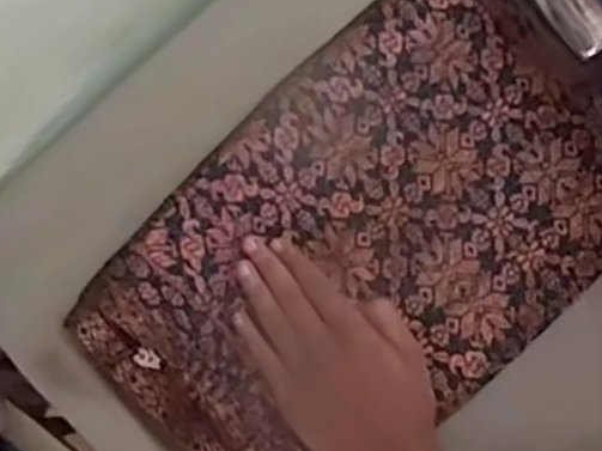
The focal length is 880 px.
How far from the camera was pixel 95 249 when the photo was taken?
2.214ft

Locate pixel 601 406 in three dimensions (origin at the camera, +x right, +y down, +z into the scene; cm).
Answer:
(19.4, 11.7, 55.5)

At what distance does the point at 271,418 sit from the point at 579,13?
0.359m

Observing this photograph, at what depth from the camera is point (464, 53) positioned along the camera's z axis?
63.2cm

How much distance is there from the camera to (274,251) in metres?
0.607

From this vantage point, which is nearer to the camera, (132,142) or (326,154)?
(326,154)

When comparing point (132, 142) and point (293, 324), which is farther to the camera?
point (132, 142)

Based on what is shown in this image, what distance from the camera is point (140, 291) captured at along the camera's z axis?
577 millimetres

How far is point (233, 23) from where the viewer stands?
717mm

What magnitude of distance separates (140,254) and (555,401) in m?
0.286

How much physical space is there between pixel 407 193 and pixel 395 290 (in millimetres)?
69

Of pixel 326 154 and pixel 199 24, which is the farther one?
pixel 199 24

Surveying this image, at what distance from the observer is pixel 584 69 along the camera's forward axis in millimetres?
621

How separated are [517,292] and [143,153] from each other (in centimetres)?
30.8

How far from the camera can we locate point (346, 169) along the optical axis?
2.031 ft

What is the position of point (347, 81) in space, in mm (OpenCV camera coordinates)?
(34, -102, 626)

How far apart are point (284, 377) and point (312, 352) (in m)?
0.026

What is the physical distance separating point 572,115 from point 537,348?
0.563 ft

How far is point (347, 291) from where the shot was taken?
0.598 meters

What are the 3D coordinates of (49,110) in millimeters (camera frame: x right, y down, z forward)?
(-172, -78, 616)

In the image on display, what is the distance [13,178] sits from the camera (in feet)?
2.119
